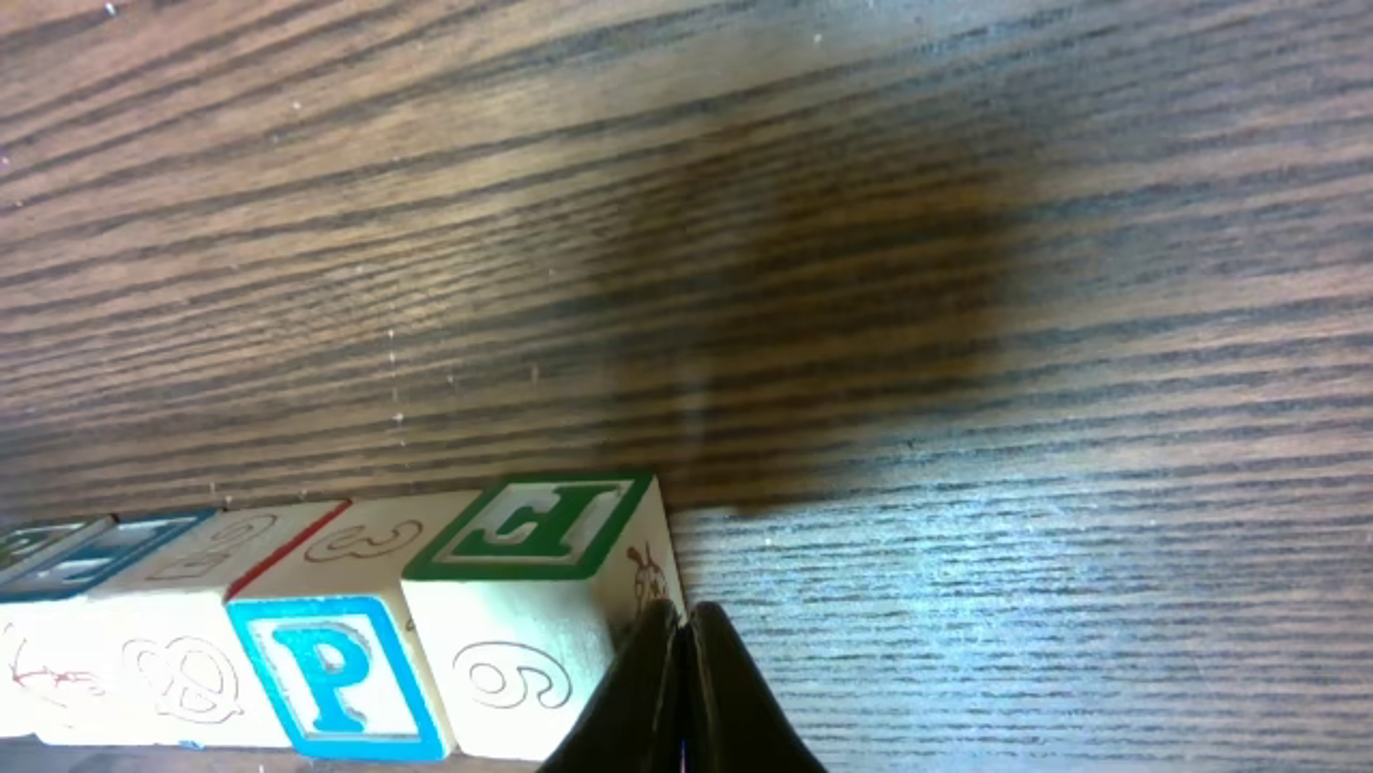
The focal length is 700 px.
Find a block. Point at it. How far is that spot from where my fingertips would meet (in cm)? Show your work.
Where the fingertips would meet: pixel (678, 639), depth ~ 9.5 cm
Block: pixel (537, 578), depth ~ 8.8 cm
Forward = object depth - fingertip depth = 8.8 - 9.5 = -0.7 cm
Right of the fingertips ~ -1.8 cm
Down from the fingertips ~ -1.0 cm
Distance = sqrt(forward**2 + right**2 + down**2) = sqrt((-0.7)**2 + (-1.8)**2 + (-1.0)**2) = 2.2 cm
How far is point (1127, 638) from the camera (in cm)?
10.2
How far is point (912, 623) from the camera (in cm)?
11.0
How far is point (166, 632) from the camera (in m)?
0.107
